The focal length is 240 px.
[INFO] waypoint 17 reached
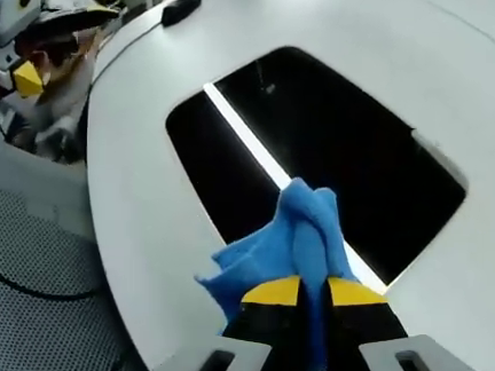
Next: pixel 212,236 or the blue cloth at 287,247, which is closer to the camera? the blue cloth at 287,247
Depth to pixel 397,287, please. 113 millimeters
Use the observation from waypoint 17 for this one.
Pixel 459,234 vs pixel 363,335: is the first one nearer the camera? no
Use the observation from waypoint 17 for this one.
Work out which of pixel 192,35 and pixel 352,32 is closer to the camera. pixel 352,32
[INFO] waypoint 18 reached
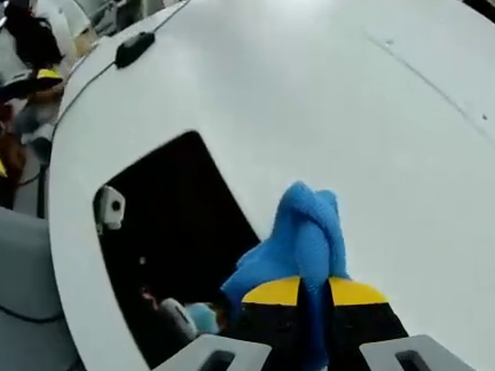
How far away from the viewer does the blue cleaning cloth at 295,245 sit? 119 millimeters
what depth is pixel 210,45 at 352 millimeters
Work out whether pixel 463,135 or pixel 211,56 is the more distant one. pixel 211,56
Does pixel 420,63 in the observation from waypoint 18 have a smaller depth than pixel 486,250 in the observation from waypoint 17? no
